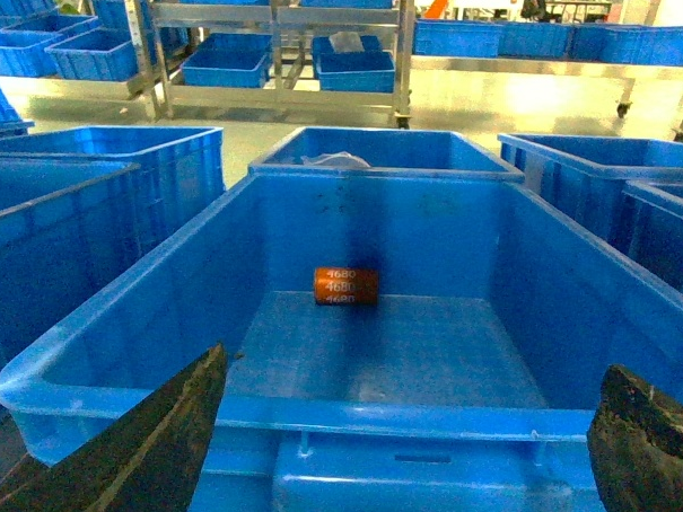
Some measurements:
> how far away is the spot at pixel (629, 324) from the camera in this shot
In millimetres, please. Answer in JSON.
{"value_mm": 274}
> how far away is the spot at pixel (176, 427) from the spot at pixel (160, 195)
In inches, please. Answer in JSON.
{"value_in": 27.0}
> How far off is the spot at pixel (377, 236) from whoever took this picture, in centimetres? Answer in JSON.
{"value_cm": 56.5}
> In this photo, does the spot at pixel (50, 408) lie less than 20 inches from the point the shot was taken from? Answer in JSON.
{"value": true}
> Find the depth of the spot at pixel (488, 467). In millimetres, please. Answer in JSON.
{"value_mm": 161}
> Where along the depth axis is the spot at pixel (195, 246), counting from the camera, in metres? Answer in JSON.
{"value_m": 0.341}
